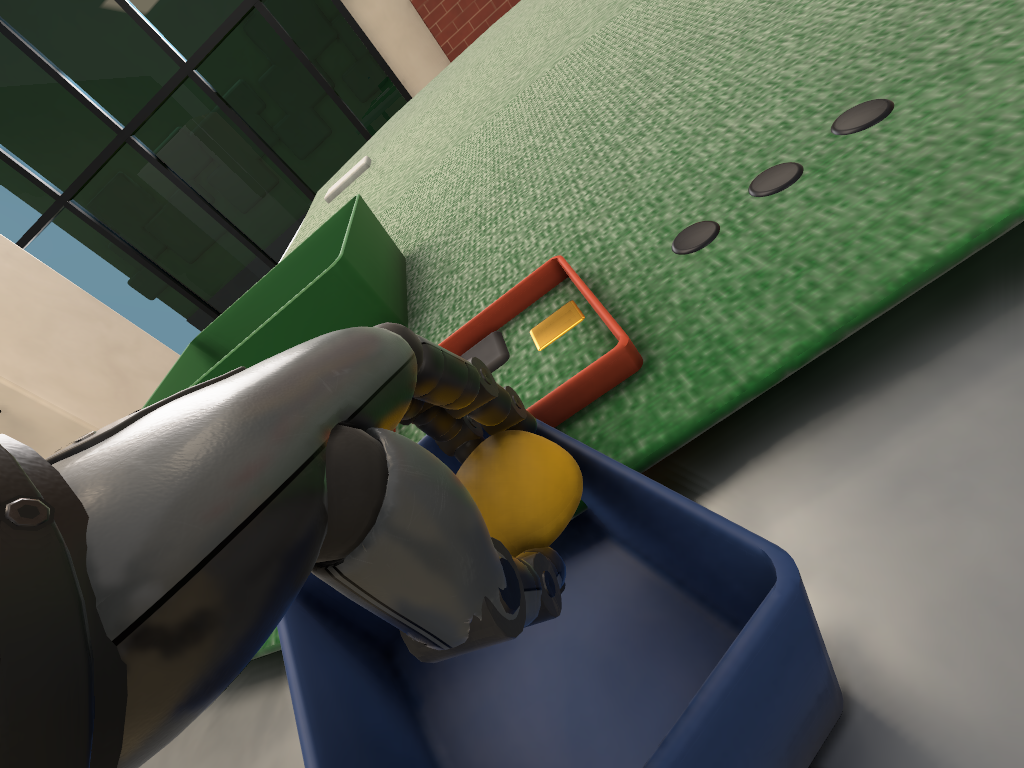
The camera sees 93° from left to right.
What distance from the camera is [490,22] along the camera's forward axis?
3.832 meters

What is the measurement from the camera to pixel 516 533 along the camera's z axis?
6.37 inches

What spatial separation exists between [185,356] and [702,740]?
816mm

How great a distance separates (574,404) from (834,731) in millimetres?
176

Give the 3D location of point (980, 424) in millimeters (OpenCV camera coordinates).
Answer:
(188, 16, 194)

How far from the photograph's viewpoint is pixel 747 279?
0.897 feet

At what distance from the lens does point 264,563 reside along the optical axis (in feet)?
0.204

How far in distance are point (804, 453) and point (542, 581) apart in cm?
15.9

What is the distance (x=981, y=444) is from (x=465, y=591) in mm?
216

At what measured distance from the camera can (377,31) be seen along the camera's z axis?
3.846m

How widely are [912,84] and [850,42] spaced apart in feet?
0.347

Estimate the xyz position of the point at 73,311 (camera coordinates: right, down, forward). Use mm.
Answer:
(-2373, -392, 2611)

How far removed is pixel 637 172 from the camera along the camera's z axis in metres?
0.443

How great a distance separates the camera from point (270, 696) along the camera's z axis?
342 millimetres

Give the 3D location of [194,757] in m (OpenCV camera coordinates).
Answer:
(-0.230, 0.271, 0.350)

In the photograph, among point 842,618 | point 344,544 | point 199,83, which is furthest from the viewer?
point 199,83

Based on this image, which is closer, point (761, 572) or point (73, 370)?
point (761, 572)

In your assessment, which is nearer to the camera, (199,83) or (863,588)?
(863,588)

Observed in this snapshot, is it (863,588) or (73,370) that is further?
(73,370)

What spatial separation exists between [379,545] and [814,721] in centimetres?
15.3

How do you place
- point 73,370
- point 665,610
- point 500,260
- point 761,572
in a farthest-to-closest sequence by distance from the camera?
point 73,370 > point 500,260 > point 665,610 > point 761,572

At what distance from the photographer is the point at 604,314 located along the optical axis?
297 millimetres

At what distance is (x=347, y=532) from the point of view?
0.081 m
